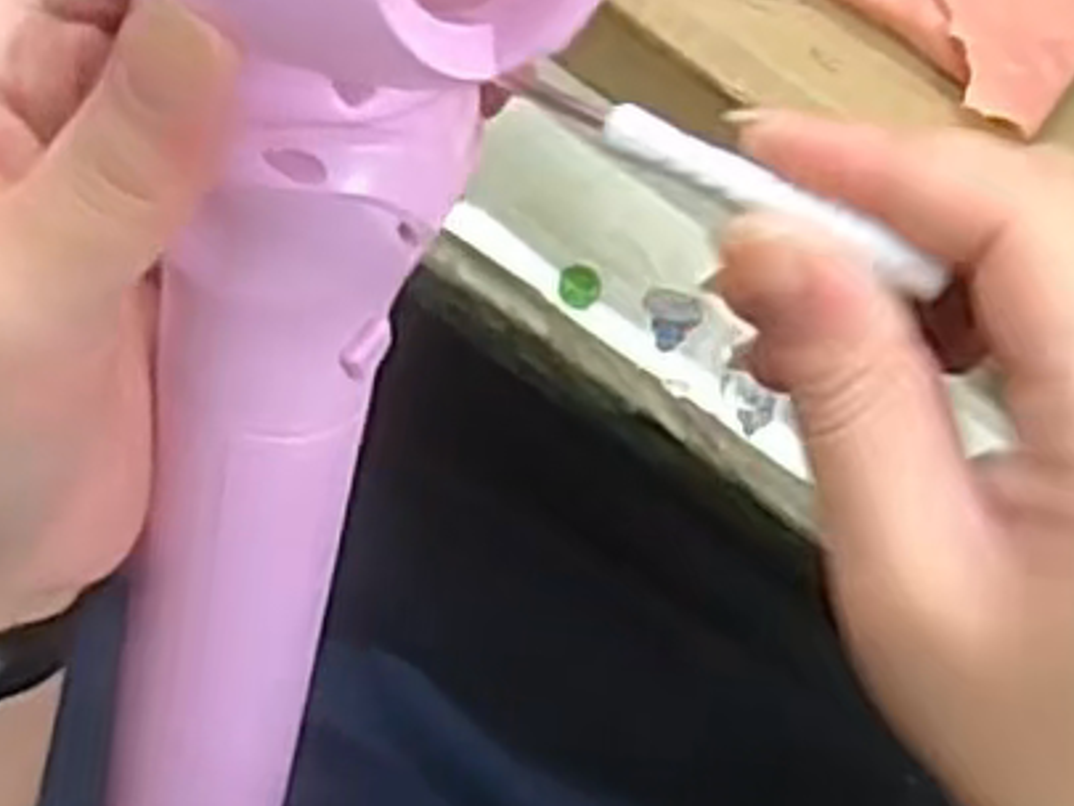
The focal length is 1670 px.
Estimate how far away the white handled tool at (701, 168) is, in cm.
23.2
